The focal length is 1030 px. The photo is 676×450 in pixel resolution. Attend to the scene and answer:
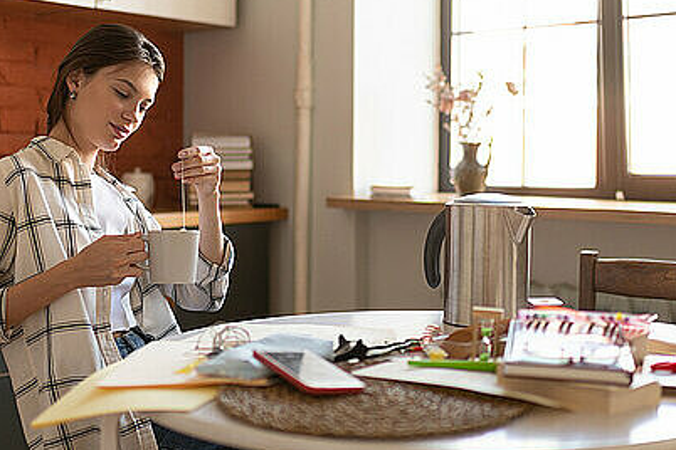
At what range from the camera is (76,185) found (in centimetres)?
190

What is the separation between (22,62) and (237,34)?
740 millimetres

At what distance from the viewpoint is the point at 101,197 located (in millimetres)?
2003

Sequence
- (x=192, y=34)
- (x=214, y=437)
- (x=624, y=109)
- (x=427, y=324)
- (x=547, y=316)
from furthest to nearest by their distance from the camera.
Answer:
(x=192, y=34) > (x=624, y=109) > (x=427, y=324) > (x=547, y=316) > (x=214, y=437)

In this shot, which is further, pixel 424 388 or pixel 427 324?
pixel 427 324

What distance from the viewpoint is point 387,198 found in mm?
3198

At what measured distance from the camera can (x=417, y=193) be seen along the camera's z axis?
354 centimetres

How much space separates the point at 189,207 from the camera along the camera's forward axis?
3.38m

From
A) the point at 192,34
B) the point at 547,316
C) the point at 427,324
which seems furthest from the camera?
the point at 192,34

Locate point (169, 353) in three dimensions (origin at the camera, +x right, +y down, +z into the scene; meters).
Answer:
(-0.24, 0.18, 1.46)

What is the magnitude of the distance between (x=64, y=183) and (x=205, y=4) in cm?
171

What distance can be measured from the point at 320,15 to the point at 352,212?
2.15 feet

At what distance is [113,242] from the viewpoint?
1.68 metres

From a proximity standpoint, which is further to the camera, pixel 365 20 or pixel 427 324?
pixel 365 20

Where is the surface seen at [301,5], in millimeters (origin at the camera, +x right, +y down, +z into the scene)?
(-119, -720, 3363)

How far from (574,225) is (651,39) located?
652 mm

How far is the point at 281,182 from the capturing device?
3505mm

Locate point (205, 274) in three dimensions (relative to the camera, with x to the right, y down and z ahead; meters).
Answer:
(-0.26, 0.10, 2.07)

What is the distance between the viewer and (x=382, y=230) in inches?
132

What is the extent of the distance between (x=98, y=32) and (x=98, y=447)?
78 centimetres

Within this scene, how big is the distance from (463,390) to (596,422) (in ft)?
0.56

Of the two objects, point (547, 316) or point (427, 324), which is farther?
point (427, 324)

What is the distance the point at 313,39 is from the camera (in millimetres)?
3394
